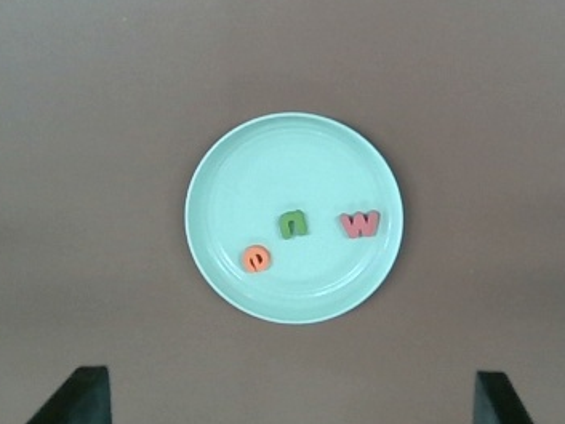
Work out how far the point at (85,112) is from the camera's viewpoint. Give it in centimeters.
58.8

What's the distance to the point at (311,204) from the camera position (centimeters)?
58.1

Tell me the distance from the viewpoint to the point at (455,207). Give it in centimeters.
56.8

In the actual world, the point at (181,357) is how far from the point at (290,103) (centimeters)?
27.6

